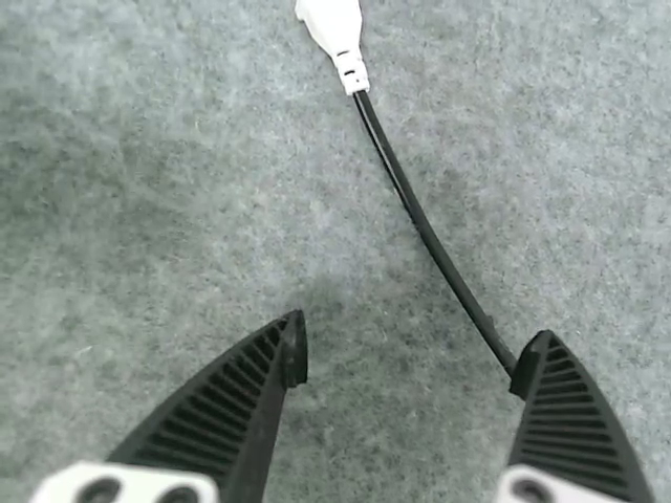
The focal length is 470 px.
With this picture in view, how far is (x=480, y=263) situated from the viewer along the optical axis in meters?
0.18

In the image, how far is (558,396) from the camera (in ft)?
0.34

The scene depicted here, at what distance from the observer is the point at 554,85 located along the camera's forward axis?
20.5 cm

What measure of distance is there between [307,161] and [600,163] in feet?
0.42

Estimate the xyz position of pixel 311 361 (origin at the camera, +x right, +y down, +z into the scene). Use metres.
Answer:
(-0.006, 0.037, 0.155)

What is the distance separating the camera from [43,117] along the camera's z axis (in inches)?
5.76

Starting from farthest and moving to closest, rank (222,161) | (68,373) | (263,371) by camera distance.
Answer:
(222,161) → (68,373) → (263,371)

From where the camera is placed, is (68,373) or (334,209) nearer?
(68,373)

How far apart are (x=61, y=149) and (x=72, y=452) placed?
0.09m

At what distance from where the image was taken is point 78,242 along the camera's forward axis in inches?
5.60

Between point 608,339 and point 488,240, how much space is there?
0.06 m

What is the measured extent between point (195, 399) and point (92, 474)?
0.02m

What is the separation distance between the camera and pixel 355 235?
0.548 ft

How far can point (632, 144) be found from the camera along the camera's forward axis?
0.21 m

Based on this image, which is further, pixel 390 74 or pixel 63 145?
pixel 390 74

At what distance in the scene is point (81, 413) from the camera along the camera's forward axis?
0.13 metres

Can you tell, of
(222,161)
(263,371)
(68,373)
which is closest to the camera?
(263,371)

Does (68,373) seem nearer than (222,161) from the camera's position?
Yes

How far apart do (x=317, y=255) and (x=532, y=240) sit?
0.287ft

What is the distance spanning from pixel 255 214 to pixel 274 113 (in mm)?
37

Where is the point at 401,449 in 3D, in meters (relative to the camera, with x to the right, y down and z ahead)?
(0.023, 0.067, 0.158)

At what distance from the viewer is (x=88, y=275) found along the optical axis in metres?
0.14

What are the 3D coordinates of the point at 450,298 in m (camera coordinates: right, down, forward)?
(0.043, 0.019, 0.173)
